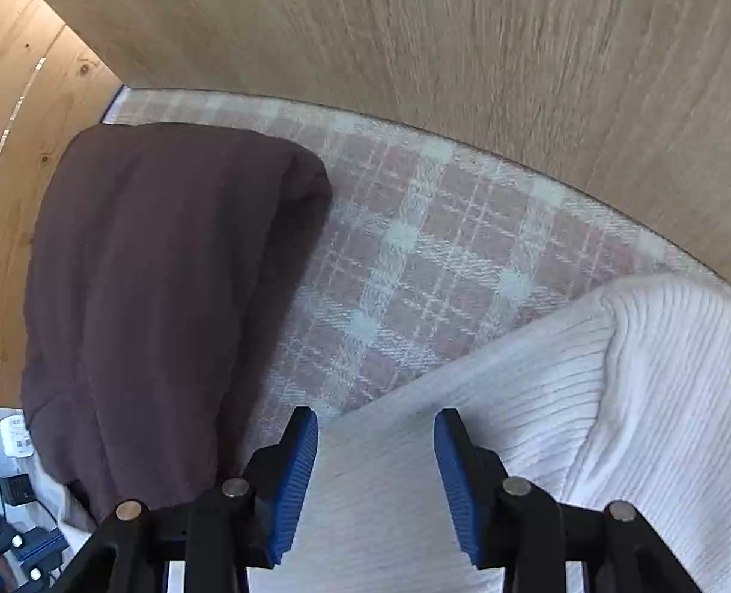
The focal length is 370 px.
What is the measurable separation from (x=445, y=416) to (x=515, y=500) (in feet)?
0.124

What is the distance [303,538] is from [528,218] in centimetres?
14.4

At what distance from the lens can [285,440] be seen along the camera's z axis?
9.7 centimetres

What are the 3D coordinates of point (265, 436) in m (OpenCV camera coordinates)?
(-0.039, 0.054, 0.134)

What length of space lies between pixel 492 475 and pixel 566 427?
37 mm

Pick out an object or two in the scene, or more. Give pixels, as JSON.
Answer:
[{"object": "plug", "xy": [20, 488]}]

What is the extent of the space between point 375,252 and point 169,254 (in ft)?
0.241

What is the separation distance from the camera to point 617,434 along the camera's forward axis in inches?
3.62

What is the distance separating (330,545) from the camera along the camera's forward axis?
118 mm

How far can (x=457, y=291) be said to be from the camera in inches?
4.57

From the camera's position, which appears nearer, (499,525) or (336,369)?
(499,525)

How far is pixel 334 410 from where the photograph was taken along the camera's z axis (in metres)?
0.125

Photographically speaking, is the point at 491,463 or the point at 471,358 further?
the point at 471,358

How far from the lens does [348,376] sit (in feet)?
0.409

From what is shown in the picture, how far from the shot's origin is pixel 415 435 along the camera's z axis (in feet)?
0.374

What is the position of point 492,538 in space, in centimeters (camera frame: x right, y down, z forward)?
(2.7, 5.1, 6.3)

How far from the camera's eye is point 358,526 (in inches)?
4.57

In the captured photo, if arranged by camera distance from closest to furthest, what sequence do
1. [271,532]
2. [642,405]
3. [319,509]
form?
[271,532], [642,405], [319,509]
